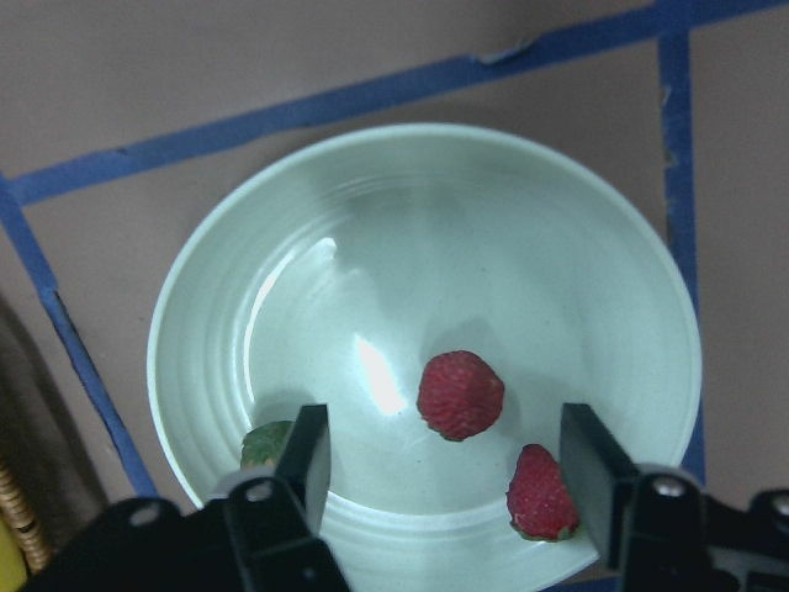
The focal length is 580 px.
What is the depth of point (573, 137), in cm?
19.4
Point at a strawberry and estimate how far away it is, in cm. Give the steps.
Location: (461, 394)
Edges: (426, 363), (489, 426)
Apparent size = sqrt((489 - 426)**2 + (426 - 363)**2) = 89 px
Actual size ~ 3.4 cm
Depth = focal length * actual size / apparent size = 580 * 3.4 / 89 = 22.2 cm
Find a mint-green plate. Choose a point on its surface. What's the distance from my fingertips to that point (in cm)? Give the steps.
Where the fingertips would meet: at (445, 433), depth ~ 15.9 cm
Mint-green plate: at (390, 247), depth ~ 20.4 cm
Ahead = object depth - fingertip depth = 20.4 - 15.9 = 4.5 cm
Right of the fingertips ~ -1.6 cm
Down from the fingertips ~ -5.5 cm
Distance = sqrt(ahead**2 + right**2 + down**2) = sqrt(4.5**2 + (-1.6)**2 + (-5.5)**2) = 7.3 cm
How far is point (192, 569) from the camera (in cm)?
9.9
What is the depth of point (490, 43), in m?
0.183
